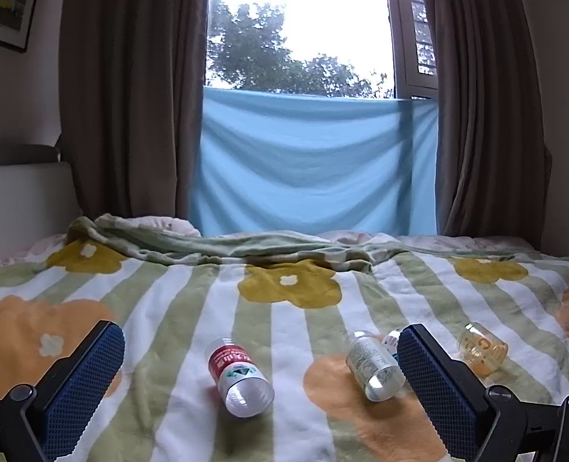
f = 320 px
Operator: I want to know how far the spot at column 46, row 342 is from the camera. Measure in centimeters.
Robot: 40.5
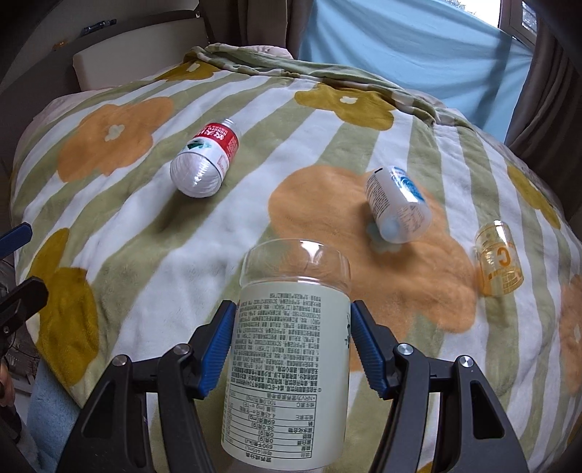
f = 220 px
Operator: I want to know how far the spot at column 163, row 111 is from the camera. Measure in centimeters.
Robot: 37.0
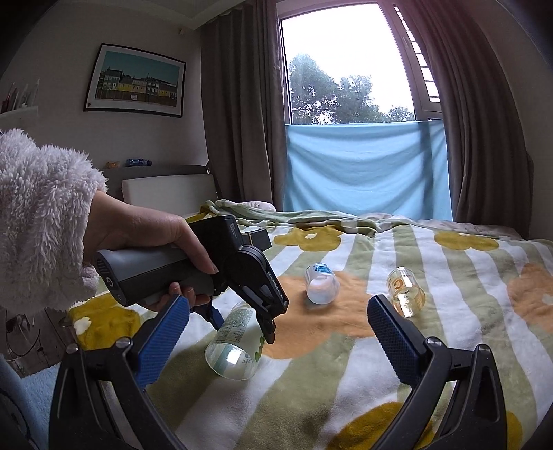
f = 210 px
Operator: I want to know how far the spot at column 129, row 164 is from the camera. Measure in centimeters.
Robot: 95.8
